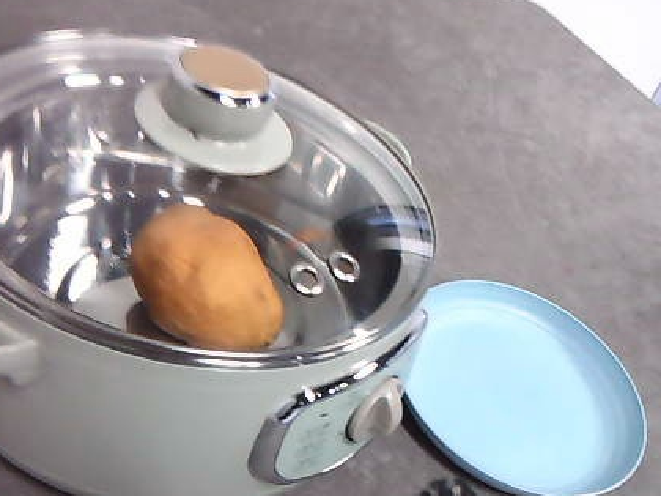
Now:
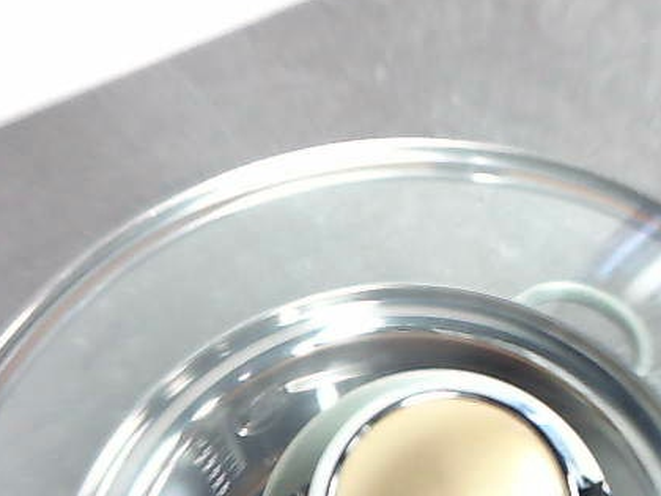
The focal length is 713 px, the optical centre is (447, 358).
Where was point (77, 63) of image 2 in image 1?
out of view
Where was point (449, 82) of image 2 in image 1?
[311, 56]
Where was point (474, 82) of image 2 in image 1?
[331, 63]
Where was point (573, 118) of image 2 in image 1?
[401, 110]
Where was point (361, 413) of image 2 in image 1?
moved
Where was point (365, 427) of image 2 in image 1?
moved
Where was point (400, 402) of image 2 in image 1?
moved
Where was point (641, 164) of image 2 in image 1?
[444, 151]
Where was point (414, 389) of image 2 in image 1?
moved
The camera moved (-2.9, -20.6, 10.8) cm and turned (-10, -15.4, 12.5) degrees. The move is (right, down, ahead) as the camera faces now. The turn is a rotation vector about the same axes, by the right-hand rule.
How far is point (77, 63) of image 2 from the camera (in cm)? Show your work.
Same point in image 1: out of view, so can't triangulate
Depth ≈ 59.9 cm
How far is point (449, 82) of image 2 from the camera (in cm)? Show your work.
Same point in image 1: (311, 56)
Lens distortion: small
With the camera's turn undone = (311, 56) rotated by (10, 15.4, -12.5) degrees = (420, -73)
Disparity in y = -73 - 82 = -155 px
Pixels from centre = -73 - 358 = -431 px
Depth = (focal length × move down - pixels from centre × move ahead) / disparity = (713 × (-20.6) - (-431) × 10.8) / (-155) = (-14687.8 - (-4654.8)) / (-155) = -10033 / (-155) = 64.7 cm
